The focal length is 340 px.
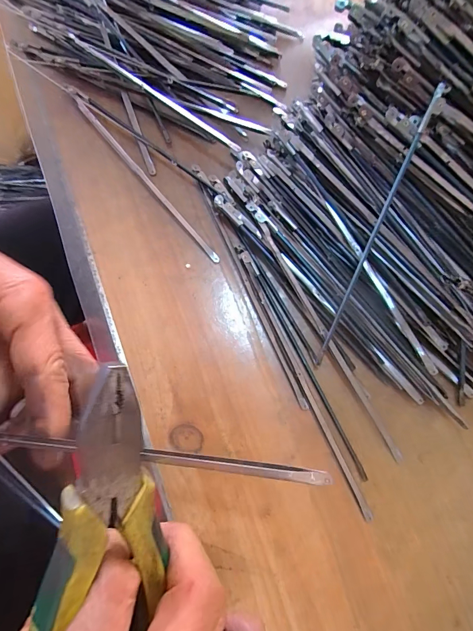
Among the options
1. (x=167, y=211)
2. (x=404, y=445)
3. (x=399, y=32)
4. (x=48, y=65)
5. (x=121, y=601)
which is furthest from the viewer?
(x=48, y=65)

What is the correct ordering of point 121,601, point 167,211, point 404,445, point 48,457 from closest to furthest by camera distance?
point 121,601 < point 48,457 < point 404,445 < point 167,211

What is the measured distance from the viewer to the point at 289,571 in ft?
0.63

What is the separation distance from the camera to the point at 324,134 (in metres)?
0.23

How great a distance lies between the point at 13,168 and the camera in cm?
81.8

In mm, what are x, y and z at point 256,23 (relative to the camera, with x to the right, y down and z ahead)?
(17, -251, 292)

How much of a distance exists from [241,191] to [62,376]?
6.79 inches

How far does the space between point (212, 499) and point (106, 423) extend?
0.362ft

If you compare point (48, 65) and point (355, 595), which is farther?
point (48, 65)

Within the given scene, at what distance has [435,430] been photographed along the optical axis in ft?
0.71

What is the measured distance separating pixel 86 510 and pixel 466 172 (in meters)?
0.25

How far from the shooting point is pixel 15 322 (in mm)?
160

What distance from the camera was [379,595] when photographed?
191 millimetres

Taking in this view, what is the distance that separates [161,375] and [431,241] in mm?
189

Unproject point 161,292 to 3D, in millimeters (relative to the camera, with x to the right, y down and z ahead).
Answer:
(-52, -16, 236)

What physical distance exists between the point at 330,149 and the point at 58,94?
0.22m

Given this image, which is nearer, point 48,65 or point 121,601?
point 121,601

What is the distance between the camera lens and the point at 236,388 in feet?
0.72

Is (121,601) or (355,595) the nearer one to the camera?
(121,601)

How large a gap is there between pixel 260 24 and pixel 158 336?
28.0 cm

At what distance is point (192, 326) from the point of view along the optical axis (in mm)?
230

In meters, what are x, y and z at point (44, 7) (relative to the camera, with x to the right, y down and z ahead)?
(-0.164, -0.263, 0.290)

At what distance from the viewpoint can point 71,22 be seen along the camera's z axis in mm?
292
